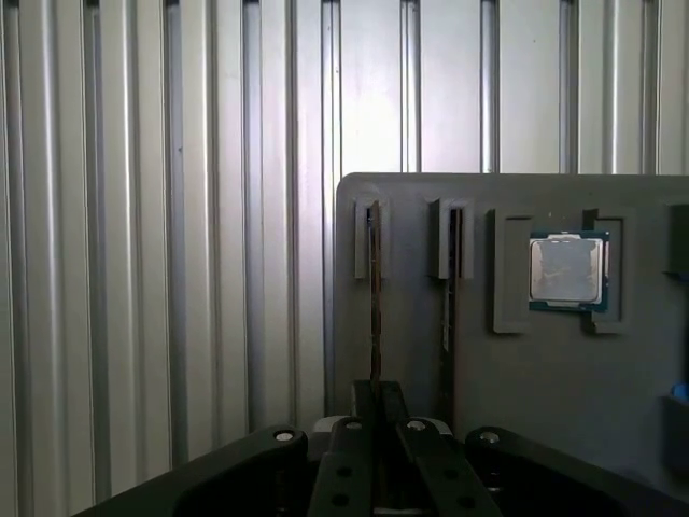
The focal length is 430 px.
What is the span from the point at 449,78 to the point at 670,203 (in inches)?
4.78

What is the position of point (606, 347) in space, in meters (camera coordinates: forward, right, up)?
(0.204, 0.127, -0.041)

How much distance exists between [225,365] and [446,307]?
112 mm

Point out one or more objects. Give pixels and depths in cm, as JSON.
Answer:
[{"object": "grey fixture tray", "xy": [538, 409], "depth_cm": 20.5}, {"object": "processor chip", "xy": [570, 270], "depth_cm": 19.4}, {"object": "ram", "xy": [376, 303], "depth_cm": 19.7}]

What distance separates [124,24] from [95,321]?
14.9 centimetres

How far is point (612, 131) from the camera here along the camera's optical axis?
20.7 centimetres

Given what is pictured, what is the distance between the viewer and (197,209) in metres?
0.210

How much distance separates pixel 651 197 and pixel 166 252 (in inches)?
9.35

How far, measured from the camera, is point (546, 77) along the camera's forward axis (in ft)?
0.680

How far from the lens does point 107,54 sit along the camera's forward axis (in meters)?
0.209

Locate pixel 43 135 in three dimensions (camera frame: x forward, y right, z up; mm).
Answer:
(210, -151, 64)

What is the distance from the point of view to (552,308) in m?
0.200

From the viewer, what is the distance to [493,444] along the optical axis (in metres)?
0.101

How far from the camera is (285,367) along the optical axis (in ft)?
0.697

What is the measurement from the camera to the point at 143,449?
8.43 inches
